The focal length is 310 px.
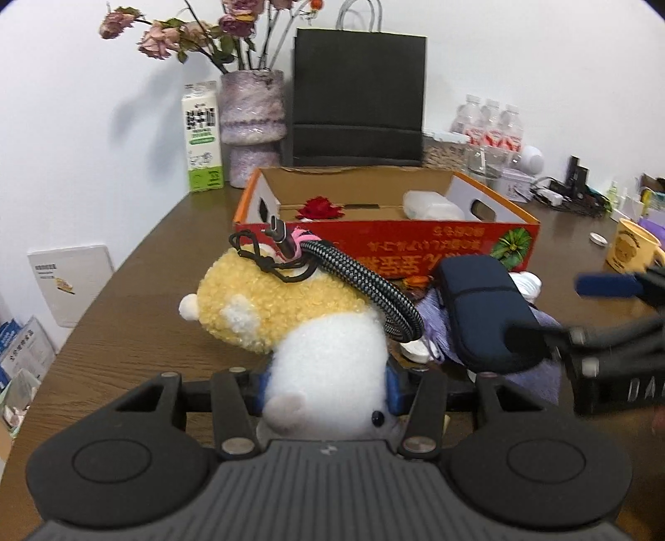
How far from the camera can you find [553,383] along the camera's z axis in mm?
186

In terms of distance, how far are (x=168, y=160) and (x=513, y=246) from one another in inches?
29.48

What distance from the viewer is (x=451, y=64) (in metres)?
0.571

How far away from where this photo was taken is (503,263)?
12.60 inches

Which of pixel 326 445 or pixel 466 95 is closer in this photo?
pixel 326 445

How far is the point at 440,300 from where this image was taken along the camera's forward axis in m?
0.267

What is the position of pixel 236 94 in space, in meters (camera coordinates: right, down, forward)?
(-0.176, -0.346, 0.491)

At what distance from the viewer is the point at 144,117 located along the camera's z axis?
1.933 feet

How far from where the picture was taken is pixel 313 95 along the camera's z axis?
51.7cm

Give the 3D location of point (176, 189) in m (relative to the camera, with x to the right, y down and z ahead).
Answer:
(-0.392, -0.228, 0.700)

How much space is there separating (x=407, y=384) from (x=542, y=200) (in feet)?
2.557

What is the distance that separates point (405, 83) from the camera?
502 millimetres

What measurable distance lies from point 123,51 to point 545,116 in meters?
1.136

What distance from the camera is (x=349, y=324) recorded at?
13.0 centimetres

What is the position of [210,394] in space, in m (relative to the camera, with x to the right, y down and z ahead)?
(-0.036, 0.035, 0.084)

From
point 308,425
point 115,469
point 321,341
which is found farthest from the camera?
point 321,341

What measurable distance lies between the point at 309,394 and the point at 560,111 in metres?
0.999

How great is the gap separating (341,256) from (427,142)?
1.797 ft

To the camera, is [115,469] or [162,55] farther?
[162,55]

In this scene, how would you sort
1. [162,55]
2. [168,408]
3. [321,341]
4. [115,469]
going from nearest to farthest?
[115,469]
[168,408]
[321,341]
[162,55]

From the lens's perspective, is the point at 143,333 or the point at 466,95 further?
the point at 466,95

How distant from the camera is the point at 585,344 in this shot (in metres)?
0.103

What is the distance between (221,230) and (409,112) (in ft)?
1.371
